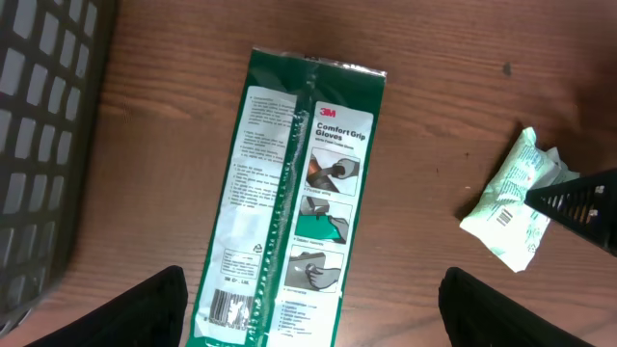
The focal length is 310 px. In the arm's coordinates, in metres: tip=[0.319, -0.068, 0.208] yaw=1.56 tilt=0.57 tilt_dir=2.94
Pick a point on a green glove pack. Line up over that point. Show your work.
Green glove pack: pixel (268, 302)
Where the gripper would land: (285, 231)
Gap right in the image ≈ -0.014 m
Gap up in the image ≈ -0.063 m
Image right, in the arm's axes = (cos(yaw), sin(yaw)) = (cos(1.56), sin(1.56)) = (0.011, 1.000)
Image up, in the arm's axes = (-sin(yaw), cos(yaw)) = (-1.000, 0.011)
Move = gap right × image right + gap up × image up = -0.014 × (0.011, 1.000) + (-0.063) × (-1.000, 0.011) = (0.063, -0.015) m
New position = tip + move = (0.319, -0.068) + (0.063, -0.015) = (0.382, -0.083) m
Distance to move = √(0.063² + (-0.015)²) = 0.065 m
Lined up before the move (within 0.02 m)? 0.065 ≥ 0.02, so no
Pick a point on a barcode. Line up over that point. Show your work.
Barcode: pixel (229, 308)
Where the gripper would land: (285, 231)
Gap right in the image ≈ -0.049 m
Gap up in the image ≈ -0.068 m
Image right, in the arm's axes = (cos(yaw), sin(yaw)) = (cos(1.56), sin(1.56)) = (0.011, 1.000)
Image up, in the arm's axes = (-sin(yaw), cos(yaw)) = (-1.000, 0.011)
Move = gap right × image right + gap up × image up = -0.049 × (0.011, 1.000) + (-0.068) × (-1.000, 0.011) = (0.067, -0.050) m
New position = tip + move = (0.319, -0.068) + (0.067, -0.050) = (0.386, -0.118) m
Distance to move = √(0.067² + (-0.050)²) = 0.084 m
Lined up before the move (within 0.02 m)? 0.084 ≥ 0.02, so no
